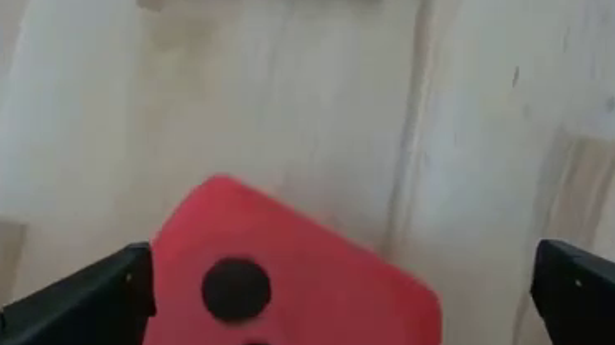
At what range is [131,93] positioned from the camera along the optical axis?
0.213m

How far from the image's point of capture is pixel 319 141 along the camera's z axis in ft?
0.698

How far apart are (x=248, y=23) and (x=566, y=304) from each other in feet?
0.533

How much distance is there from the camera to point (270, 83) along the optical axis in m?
0.214

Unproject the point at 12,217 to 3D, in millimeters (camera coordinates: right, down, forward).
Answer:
(-117, 18, 209)

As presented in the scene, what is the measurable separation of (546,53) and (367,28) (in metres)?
0.073

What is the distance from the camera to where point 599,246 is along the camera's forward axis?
21.0 centimetres

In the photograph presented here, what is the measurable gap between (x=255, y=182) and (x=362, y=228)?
0.046m

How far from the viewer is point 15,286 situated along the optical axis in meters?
0.207

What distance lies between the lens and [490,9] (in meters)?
0.218

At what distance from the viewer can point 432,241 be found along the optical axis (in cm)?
21.0

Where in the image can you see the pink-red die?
(286, 339)

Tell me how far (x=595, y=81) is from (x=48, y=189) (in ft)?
0.730

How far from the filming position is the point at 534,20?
218mm

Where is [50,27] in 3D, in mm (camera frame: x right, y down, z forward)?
(-105, -59, 215)
